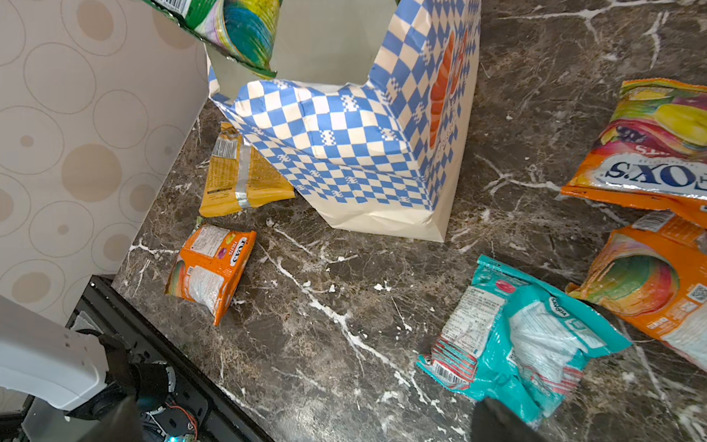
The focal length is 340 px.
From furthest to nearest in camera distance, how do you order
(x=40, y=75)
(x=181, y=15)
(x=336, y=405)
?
(x=40, y=75) → (x=336, y=405) → (x=181, y=15)

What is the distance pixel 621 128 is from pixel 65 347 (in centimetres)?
60.7

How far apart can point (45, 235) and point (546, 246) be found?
0.776 metres

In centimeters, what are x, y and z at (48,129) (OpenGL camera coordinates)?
(-51.8, 14.6, -51.3)

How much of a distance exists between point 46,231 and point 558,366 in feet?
2.535

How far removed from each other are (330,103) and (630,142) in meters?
0.302

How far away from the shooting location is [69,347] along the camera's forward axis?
1.114 feet

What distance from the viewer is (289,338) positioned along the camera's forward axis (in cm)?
45.0

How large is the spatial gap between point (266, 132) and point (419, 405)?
0.308 metres

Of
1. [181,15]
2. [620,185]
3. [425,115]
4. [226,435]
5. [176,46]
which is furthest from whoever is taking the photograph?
[176,46]

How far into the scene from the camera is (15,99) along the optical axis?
0.466 meters

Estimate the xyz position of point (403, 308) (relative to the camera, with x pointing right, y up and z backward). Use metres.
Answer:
(0.056, -0.097, -0.415)

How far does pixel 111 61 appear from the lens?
0.570m

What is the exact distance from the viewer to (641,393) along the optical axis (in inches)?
12.95

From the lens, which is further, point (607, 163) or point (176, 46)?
point (176, 46)

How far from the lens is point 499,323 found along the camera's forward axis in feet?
1.082

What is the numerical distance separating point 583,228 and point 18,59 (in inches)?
31.00

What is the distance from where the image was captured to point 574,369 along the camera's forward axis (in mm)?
327

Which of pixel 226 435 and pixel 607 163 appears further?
pixel 226 435

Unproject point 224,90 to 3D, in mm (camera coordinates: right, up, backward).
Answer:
(-110, 102, -275)

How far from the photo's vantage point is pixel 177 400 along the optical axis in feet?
1.529

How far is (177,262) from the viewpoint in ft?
1.695

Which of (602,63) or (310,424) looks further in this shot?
(602,63)
